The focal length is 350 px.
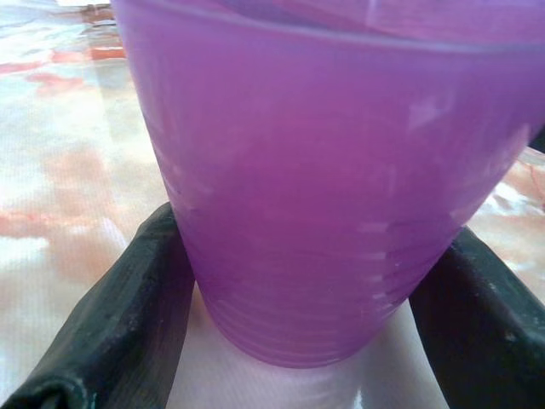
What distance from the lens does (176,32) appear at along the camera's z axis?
0.170 ft

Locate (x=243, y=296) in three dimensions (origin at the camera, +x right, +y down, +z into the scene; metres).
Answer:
(-0.006, 0.018, 0.065)

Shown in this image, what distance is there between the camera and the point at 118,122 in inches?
7.54

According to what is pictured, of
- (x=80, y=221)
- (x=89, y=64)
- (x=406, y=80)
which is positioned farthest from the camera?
(x=89, y=64)

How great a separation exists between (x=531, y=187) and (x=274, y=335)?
0.160 metres

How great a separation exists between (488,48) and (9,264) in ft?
0.446

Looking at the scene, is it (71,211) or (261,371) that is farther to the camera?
(71,211)

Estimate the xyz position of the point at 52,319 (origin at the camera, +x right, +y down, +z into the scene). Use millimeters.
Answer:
(-61, 32, 94)

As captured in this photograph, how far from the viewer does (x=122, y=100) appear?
0.216m

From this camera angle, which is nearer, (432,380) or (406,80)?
(406,80)

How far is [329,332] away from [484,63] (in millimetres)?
54

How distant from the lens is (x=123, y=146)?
6.73 inches

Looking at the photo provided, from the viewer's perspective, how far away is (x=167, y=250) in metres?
0.068

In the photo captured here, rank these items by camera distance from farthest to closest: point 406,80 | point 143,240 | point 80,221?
1. point 80,221
2. point 143,240
3. point 406,80

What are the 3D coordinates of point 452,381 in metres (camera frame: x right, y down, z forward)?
(0.035, 0.035, 0.066)

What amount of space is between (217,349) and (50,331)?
0.151ft

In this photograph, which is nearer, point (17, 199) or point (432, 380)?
point (432, 380)

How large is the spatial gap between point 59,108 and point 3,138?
40 millimetres

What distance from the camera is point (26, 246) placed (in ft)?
0.376

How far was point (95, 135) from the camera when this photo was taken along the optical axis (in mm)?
179

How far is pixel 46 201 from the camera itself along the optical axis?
134mm

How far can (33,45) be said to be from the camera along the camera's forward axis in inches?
11.62
